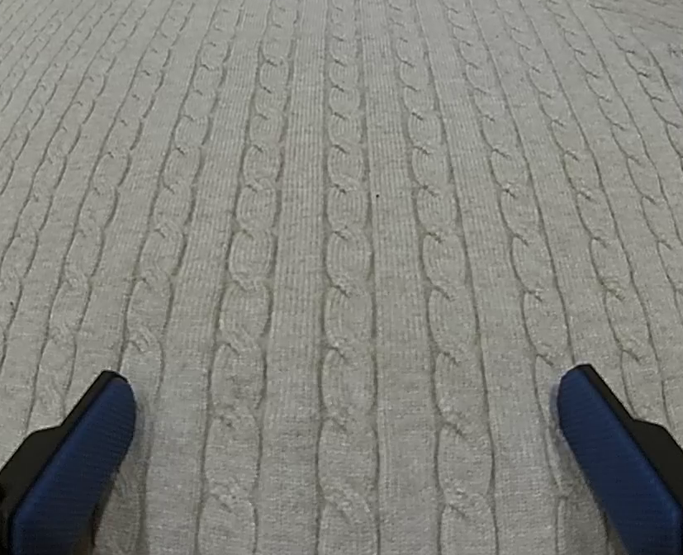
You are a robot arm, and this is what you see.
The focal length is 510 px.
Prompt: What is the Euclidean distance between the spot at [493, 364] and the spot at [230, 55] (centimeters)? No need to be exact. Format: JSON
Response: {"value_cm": 17}

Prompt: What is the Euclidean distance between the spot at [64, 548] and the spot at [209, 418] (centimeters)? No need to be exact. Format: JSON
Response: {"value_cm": 5}

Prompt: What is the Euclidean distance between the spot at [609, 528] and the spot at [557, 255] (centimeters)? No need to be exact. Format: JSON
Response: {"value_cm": 8}

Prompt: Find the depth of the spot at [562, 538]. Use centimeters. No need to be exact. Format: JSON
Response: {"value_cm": 9}

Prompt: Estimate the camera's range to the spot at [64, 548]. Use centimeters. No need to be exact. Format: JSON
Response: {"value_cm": 7}

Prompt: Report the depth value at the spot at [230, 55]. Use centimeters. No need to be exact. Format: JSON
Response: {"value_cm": 20}

